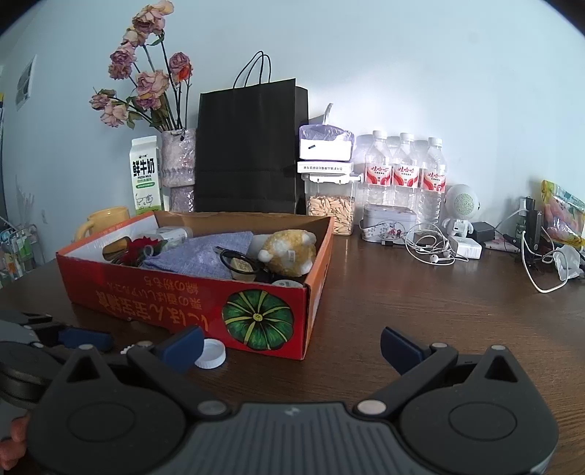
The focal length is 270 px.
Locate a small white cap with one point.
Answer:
[210, 353]

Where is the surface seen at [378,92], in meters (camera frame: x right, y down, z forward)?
(0.195, -0.394, 0.514)

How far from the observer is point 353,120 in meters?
0.557

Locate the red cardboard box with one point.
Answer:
(165, 303)

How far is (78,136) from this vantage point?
822mm

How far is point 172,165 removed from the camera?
59.5cm

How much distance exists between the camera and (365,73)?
0.502 meters

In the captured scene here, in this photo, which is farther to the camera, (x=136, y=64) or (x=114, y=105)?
(x=136, y=64)

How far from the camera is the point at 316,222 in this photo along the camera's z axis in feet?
1.301

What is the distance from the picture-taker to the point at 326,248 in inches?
10.47

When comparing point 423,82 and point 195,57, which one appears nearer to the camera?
point 423,82

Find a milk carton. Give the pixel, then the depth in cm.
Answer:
[145, 175], 58.5 cm

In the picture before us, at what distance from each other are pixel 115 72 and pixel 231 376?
0.769 m

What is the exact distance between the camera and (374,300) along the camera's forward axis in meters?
0.314

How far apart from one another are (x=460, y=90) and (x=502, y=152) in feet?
0.592

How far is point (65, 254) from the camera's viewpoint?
26.5 cm

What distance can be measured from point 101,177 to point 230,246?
0.928 metres

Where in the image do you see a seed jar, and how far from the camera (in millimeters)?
(330,208), 534 millimeters

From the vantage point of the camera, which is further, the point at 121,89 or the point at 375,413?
the point at 121,89

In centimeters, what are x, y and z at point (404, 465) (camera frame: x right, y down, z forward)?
(2.1, 3.7, 3.7)

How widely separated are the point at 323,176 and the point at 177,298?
1.237 feet

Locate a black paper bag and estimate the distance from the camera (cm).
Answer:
(250, 146), 54.7 cm
